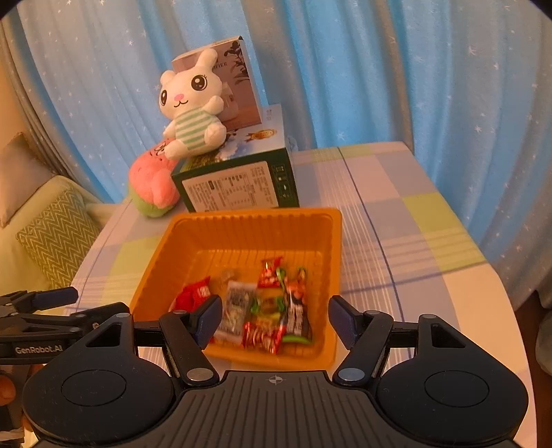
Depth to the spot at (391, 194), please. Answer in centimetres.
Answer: ~43.9 centimeters
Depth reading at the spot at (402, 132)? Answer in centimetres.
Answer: ~54.7 centimeters
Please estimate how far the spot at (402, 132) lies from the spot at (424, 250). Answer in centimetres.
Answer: ~35.9 centimeters
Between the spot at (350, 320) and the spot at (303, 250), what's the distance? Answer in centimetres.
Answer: ~29.1 centimeters
